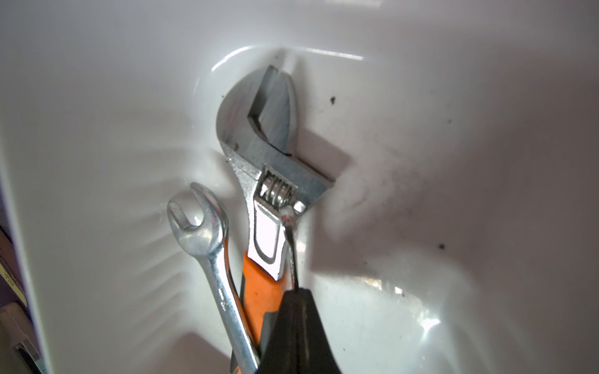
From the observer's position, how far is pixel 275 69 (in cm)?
8.2

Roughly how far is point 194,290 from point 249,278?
6.3cm

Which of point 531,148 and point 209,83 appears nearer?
point 531,148

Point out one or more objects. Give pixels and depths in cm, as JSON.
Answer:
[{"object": "orange-handled adjustable wrench", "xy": [259, 182], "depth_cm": 9.1}, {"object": "chrome open-end wrench", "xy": [207, 239], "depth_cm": 10.6}]

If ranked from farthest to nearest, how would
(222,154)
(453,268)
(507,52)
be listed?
(222,154), (453,268), (507,52)

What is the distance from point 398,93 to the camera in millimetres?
75

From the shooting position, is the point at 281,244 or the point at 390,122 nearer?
the point at 390,122

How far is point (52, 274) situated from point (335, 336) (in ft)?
0.423

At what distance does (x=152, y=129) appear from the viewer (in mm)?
93

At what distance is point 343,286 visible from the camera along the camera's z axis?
10.5cm

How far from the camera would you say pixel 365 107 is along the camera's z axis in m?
0.081

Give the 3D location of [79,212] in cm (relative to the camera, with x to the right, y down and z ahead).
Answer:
(-8.6, 1.0, 8.3)

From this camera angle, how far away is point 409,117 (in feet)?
0.251

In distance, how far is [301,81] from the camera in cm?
8.6

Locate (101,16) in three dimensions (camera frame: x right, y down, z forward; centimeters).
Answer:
(-6.0, -4.8, 6.4)

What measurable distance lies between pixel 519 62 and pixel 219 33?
0.333 ft

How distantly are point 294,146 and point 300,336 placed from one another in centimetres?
6.7

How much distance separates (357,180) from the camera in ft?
0.296
